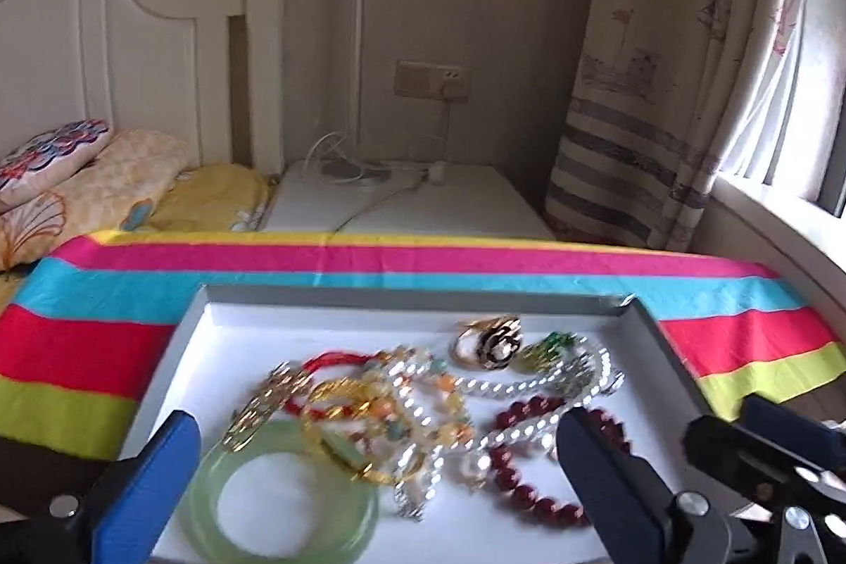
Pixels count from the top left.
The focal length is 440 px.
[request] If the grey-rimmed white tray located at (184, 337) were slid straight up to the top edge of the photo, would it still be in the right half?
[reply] no
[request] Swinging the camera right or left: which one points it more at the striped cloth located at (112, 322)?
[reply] left
